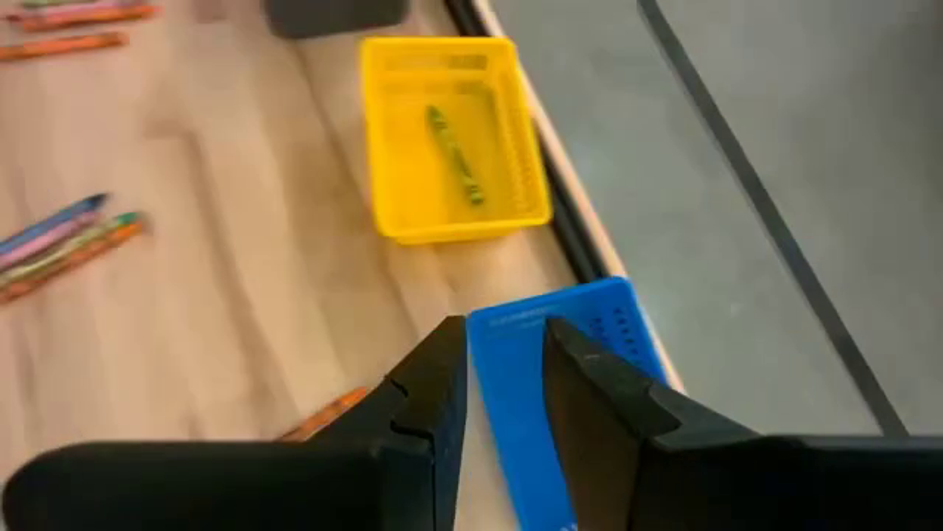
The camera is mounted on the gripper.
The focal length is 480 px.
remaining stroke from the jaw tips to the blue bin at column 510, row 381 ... 18.7 cm.
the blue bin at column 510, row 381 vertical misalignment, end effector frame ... 13.6 cm down.
